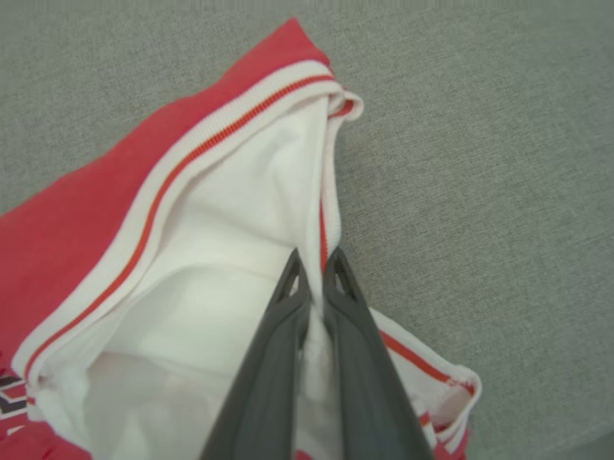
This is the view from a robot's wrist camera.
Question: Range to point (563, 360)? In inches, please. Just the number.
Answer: 5.8

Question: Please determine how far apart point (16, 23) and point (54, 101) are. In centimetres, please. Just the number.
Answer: 8.3

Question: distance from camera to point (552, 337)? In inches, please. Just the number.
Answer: 5.8

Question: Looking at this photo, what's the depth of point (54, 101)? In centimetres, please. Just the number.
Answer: 17.6

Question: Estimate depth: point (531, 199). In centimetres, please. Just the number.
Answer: 15.6

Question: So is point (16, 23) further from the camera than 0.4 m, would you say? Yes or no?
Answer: no

